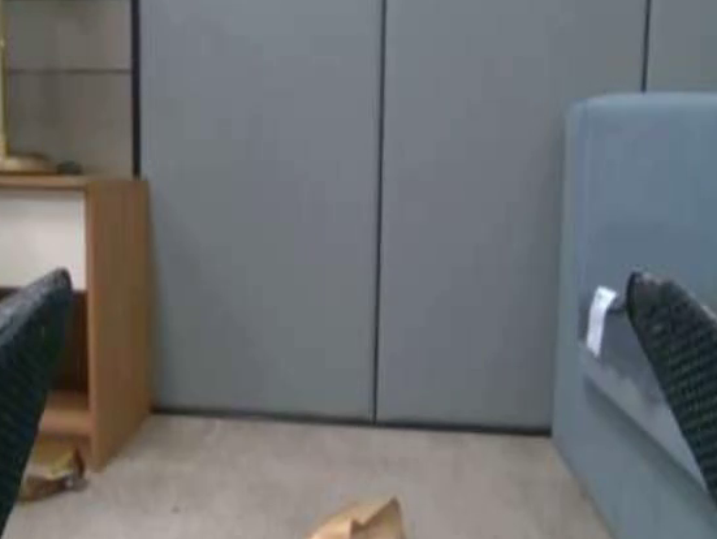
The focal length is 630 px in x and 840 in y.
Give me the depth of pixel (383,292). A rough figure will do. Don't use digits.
one hundred forty-seven centimetres
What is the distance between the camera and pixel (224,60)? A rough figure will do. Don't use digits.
one hundred forty-one centimetres
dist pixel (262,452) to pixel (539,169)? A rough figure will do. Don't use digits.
seventy-five centimetres
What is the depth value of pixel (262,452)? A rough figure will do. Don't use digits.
one hundred thirty-two centimetres
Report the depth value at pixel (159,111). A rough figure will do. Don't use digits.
one hundred forty-four centimetres
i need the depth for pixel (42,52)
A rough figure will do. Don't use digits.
one hundred forty-three centimetres
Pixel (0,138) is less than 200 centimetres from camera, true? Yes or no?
yes
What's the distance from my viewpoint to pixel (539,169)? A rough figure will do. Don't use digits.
one hundred forty-one centimetres
